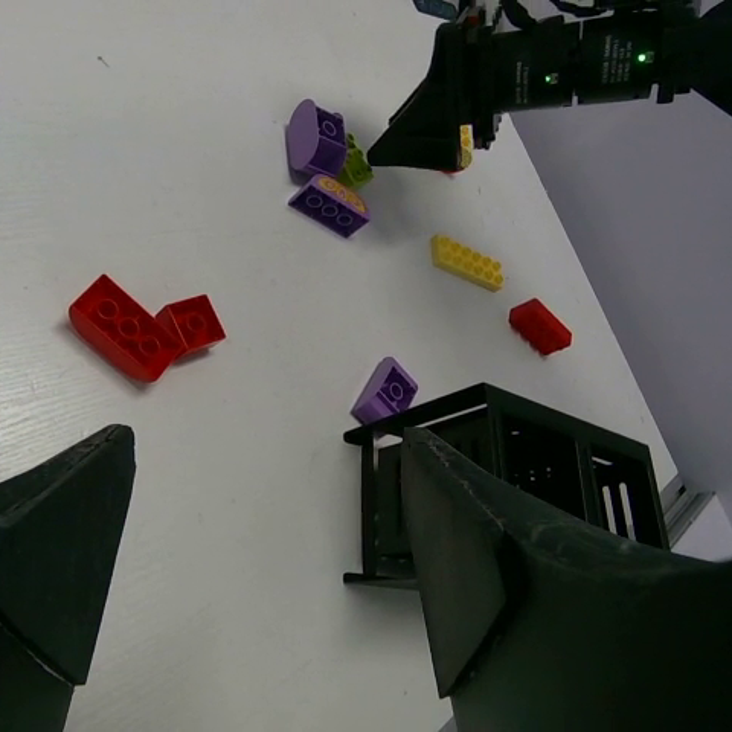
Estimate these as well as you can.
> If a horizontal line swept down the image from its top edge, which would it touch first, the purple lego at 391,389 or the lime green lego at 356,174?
the lime green lego
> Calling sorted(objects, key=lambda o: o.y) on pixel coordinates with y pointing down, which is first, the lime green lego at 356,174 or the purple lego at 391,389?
the lime green lego
